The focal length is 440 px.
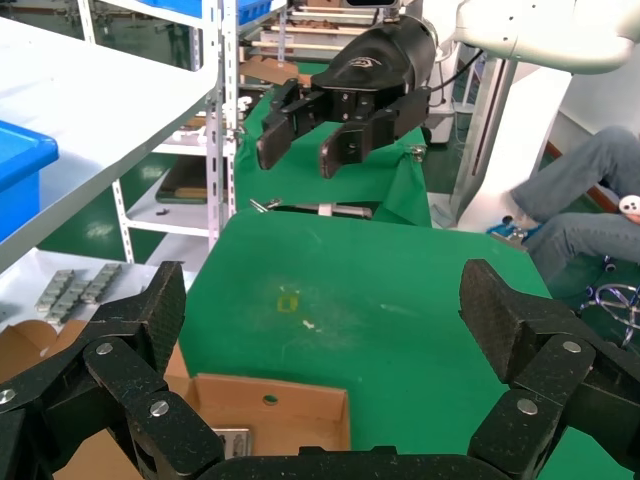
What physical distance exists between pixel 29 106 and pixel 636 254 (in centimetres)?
175.8

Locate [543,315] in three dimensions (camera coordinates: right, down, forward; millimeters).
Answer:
(63, 21, 126)

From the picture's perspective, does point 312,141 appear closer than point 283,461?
No

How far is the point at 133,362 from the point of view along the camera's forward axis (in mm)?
99

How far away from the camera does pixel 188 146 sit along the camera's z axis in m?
1.445

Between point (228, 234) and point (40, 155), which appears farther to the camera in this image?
point (228, 234)

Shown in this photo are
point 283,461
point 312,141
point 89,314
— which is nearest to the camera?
point 283,461

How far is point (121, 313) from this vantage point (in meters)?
0.121

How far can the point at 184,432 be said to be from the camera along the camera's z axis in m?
0.079

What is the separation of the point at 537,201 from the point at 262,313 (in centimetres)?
152.4

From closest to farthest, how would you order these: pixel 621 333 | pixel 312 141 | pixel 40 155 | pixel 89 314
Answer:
pixel 40 155
pixel 89 314
pixel 312 141
pixel 621 333

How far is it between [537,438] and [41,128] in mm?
536

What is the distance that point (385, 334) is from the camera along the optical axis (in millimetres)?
643

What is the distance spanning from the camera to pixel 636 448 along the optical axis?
10.2 centimetres

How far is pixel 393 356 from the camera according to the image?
24.00 inches

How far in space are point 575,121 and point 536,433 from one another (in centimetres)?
380.6

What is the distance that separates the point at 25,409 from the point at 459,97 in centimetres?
499.4

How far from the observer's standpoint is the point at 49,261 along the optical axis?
0.881m

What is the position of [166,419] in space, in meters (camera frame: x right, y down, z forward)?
(-0.030, 0.035, 0.082)

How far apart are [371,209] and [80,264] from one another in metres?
0.918

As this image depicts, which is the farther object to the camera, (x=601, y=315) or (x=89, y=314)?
(x=601, y=315)

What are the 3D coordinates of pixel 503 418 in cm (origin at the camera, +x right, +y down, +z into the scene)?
(3.5, 3.4, 8.5)

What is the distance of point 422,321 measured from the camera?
0.675 metres
